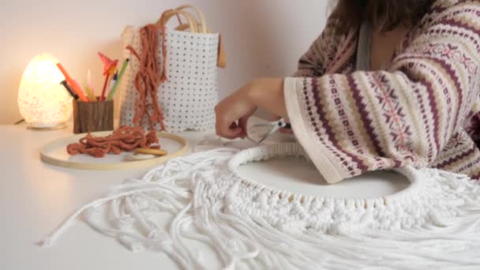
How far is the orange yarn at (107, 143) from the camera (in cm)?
70.6
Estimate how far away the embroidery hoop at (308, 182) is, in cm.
56.1
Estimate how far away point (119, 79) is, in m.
0.914
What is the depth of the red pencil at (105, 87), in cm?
92.6
